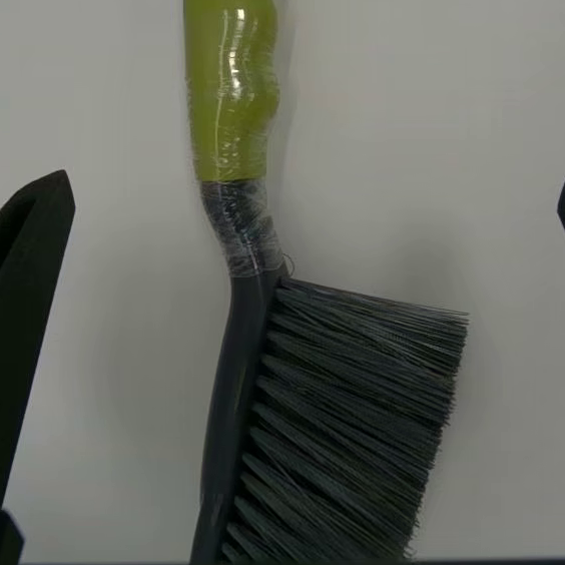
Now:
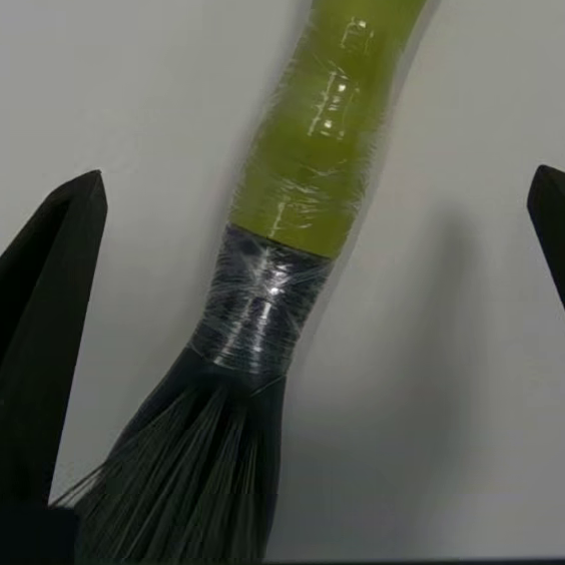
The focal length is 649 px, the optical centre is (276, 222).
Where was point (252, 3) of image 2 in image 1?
[112, 7]
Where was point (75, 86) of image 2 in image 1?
[12, 94]
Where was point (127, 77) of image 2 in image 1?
[44, 80]
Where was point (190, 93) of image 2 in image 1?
[87, 82]
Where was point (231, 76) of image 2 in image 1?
[111, 64]
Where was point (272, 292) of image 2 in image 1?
moved
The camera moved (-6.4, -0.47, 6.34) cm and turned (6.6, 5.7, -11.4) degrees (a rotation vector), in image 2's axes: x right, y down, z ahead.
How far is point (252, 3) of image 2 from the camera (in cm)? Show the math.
Same point in image 1: (112, 7)
Lens distortion: small
Corrected for the turn = (112, 7) rotated by (-6.6, -5.7, 11.4) degrees = (87, 48)
Parallax in x = 87 - 252 = -165 px
Pixels from centre = 87 - 276 = -189 px
Depth = (focal length * move right - pixels from centre * move ahead) / parallax = (649 * (-6.4) - (-189) * 6.34) / (-165) = (-4153.6 - (-1198.26)) / (-165) = -2955.34 / (-165) = 17.9 cm
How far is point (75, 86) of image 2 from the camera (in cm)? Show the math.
Same point in image 1: (12, 94)
Lens distortion: small
Corrected for the turn = (12, 94) rotated by (-6.6, -5.7, 11.4) degrees = (-35, 109)
Parallax in x = -35 - 75 = -110 px
Pixels from centre = -35 - 276 = -311 px
Depth = (focal length * move right - pixels from centre * move ahead) / parallax = (649 * (-6.4) - (-311) * 6.34) / (-110) = (-4153.6 - (-1971.74)) / (-110) = -2181.86 / (-110) = 19.8 cm
